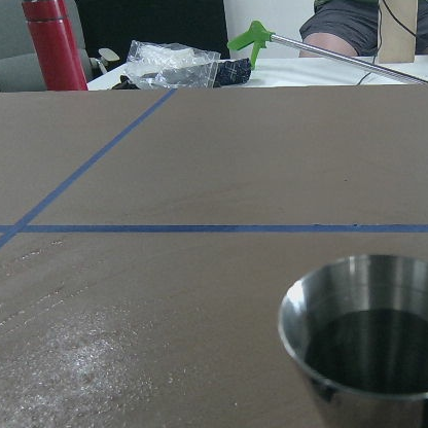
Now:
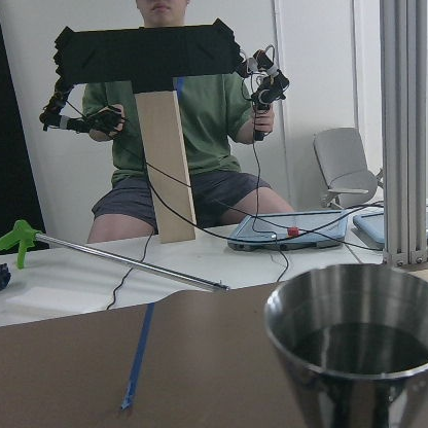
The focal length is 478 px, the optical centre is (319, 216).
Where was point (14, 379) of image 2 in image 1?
[350, 118]
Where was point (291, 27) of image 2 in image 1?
out of view
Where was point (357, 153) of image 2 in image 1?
out of view
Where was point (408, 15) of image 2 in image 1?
out of view
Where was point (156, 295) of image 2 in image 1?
hidden
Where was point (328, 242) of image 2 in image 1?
out of view
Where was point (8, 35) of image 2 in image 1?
out of view
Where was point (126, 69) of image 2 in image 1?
out of view
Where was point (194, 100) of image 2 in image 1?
out of view
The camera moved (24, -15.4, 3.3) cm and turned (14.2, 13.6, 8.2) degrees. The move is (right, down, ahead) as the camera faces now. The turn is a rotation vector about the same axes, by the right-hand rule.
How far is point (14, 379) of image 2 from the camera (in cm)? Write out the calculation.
Match in image 1: (350, 118)
Lens distortion: small
With the camera's turn undone = (350, 118) rotated by (-14.2, -13.6, -8.2) degrees = (230, 242)
Shift in x = 230 - 14 = 216 px
Pixels from centre = 230 - 319 = -89 px
Depth = (focal length * move right - pixels from centre * move ahead) / shift = (478 * 24 - (-89) * 3.3) / 216 = (11472 - (-293.7)) / 216 = 11765.7 / 216 = 54.5 cm
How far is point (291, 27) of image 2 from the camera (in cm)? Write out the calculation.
Match in image 1: out of view, so can't triangulate
Depth ~ 248.9 cm
